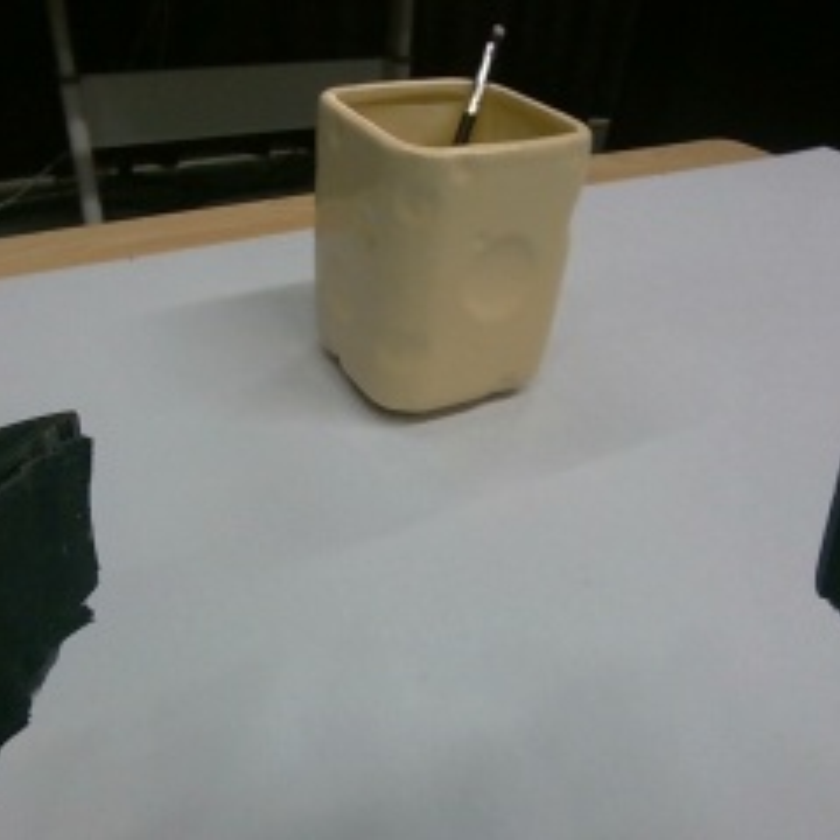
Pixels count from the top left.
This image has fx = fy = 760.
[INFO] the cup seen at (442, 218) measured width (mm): 100
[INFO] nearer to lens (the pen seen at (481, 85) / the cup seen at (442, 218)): cup
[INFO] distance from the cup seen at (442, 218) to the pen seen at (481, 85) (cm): 9.4
